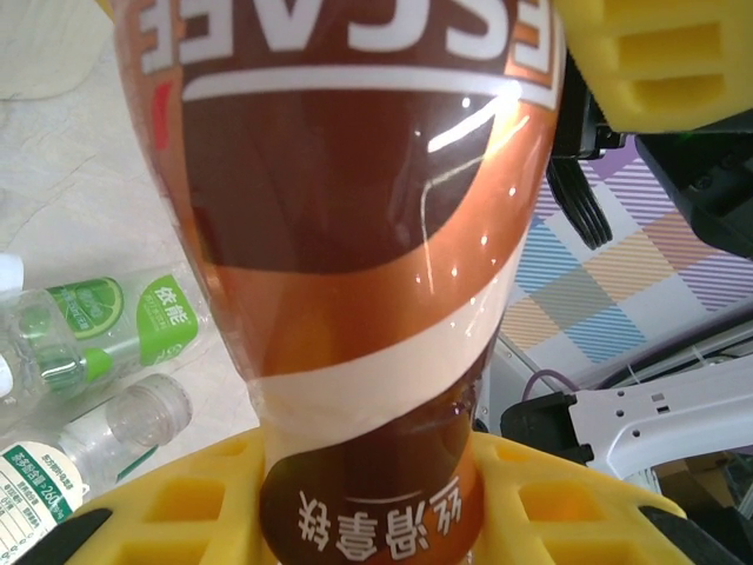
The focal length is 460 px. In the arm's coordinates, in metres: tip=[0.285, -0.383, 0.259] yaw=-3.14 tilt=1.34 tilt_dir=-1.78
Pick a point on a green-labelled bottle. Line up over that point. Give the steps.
Green-labelled bottle: at (107, 321)
Going straight down, the gripper lands: below the picture
Offset right in the picture: about -0.043 m
Offset up in the picture: about 0.126 m
Picture right, in the arm's axes = (cos(yaw), sin(yaw)) = (cos(-3.14), sin(-3.14)) = (-1.000, -0.002)
Picture up, in the arm's axes = (-sin(yaw), cos(yaw)) = (0.002, -1.000)
Move = offset right * picture right + offset up * picture up = -0.043 * (-1.000, -0.002) + 0.126 * (0.002, -1.000) = (0.043, -0.126) m
Target = tip + move = (0.285, -0.383) + (0.043, -0.126) = (0.328, -0.509) m
Length of the move = sqrt(0.043^2 + (-0.126)^2) = 0.133 m
Lined up before moving (within 0.02 m)? 0.133 >= 0.02, so no
